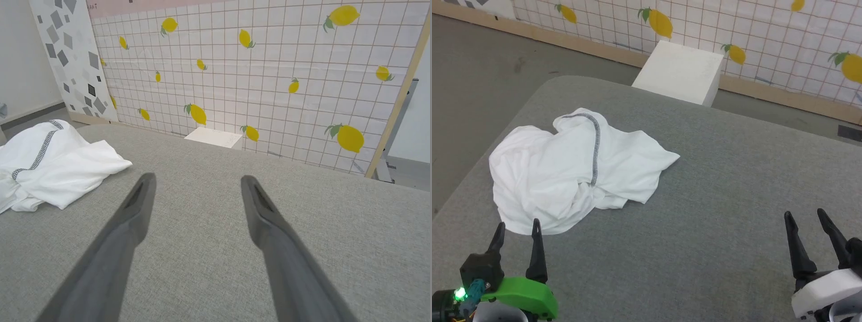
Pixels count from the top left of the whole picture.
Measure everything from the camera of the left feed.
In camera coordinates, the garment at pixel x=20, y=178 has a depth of 27.4 cm.
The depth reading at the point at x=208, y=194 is 29.7 cm.
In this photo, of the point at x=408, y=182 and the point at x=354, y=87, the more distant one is the point at x=408, y=182.
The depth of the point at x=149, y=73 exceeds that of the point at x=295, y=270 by 93.8 cm.
